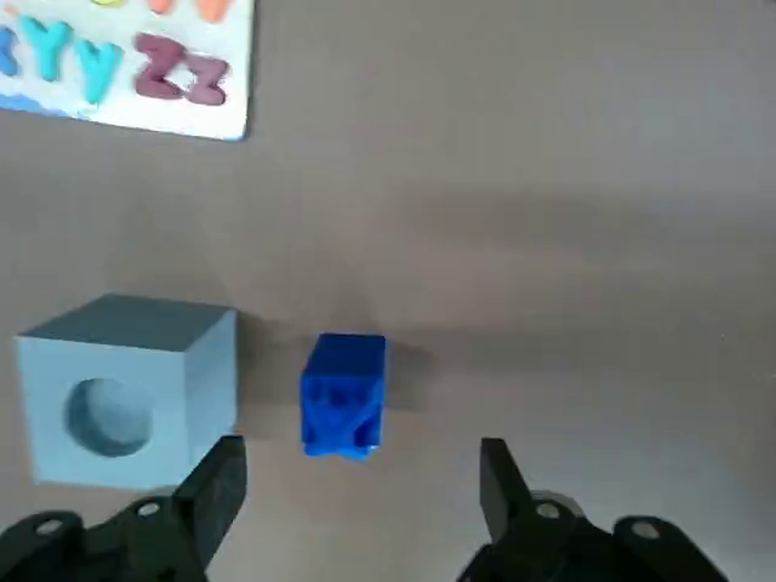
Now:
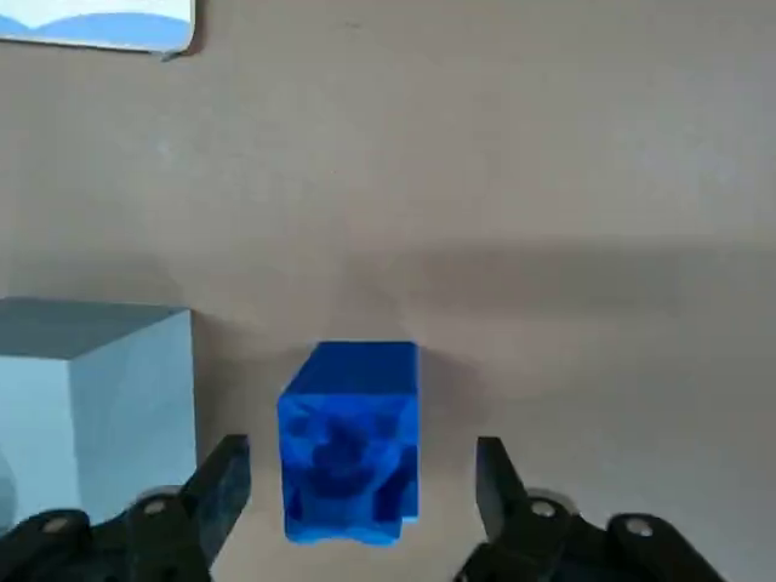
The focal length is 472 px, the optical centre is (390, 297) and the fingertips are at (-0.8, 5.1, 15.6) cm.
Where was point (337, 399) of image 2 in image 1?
[336, 377]
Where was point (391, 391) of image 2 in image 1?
[367, 372]
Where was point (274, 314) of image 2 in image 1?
[292, 313]
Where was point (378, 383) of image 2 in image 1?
[360, 368]
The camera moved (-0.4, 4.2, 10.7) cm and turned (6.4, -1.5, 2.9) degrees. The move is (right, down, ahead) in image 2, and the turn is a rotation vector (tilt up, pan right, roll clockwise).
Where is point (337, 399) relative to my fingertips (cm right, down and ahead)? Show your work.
In image 1: (336, 377)
Lens distortion: small
With the camera's turn undone = (336, 377) rotated by (-6.4, 1.5, -2.9) degrees = (353, 435)
Shift in y = 435 - 399 = 36 px
Pixels from centre = 435 - 297 = 138 px
Depth = (focal length · move down - pixels from centre · move ahead) / shift = (472 · 4.2 - 138 · 10.7) / 36 = (1982.4 - 1476.6) / 36 = 505.8 / 36 = 14.1 cm
Right of the camera = (x - centre x) · depth / focal length = (337 - 390) · 14.1 / 472 = -1.6 cm
Down from the camera = (y - centre y) · depth / focal length = (399 - 297) · 14.1 / 472 = 3.0 cm
Offset = (right, down, depth) - fingertips = (-1.6, 3.0, 14.1) - (-0.8, 5.1, 15.6) = (-0.8, -2.1, -1.5) cm
Between the fingers? no
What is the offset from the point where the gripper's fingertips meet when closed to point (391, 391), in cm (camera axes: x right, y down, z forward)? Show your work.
In image 1: (367, 372)
Lens distortion: small
With the camera's turn undone = (367, 372) rotated by (-6.4, 1.5, -2.9) degrees = (384, 428)
Shift in y = 428 - 391 = 37 px
Pixels from centre = 428 - 297 = 131 px
Depth = (focal length · move down - pixels from centre · move ahead) / shift = (472 · 4.2 - 131 · 10.7) / 37 = (1982.4 - 1401.7) / 37 = 580.7 / 37 = 15.7 cm
Right of the camera = (x - centre x) · depth / focal length = (391 - 390) · 15.7 / 472 = 0.0 cm
Down from the camera = (y - centre y) · depth / focal length = (391 - 297) · 15.7 / 472 = 3.1 cm
Offset = (right, down, depth) - fingertips = (0.0, 3.1, 15.7) - (-0.8, 5.1, 15.6) = (0.8, -2.0, 0.1) cm
Between the fingers? no
